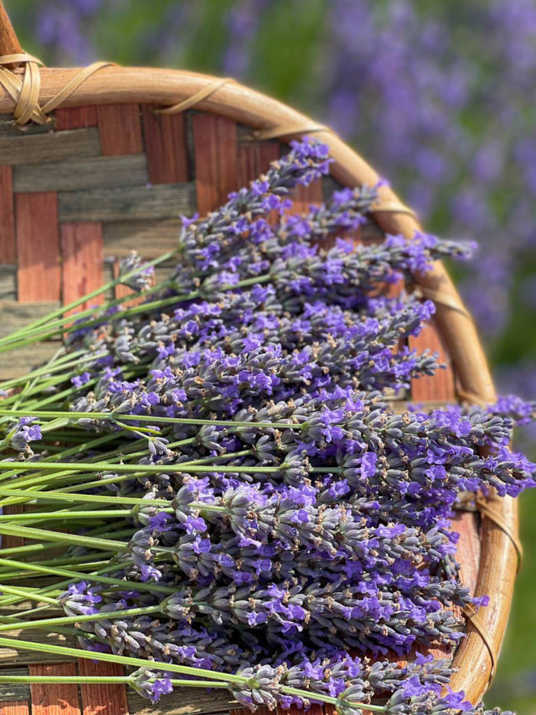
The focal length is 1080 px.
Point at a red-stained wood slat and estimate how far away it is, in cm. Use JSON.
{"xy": [38, 246], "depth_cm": 39.5}
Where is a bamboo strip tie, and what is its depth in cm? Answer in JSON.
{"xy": [483, 635], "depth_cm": 35.3}
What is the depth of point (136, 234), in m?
0.398
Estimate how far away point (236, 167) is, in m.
0.396
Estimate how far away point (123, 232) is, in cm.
39.8
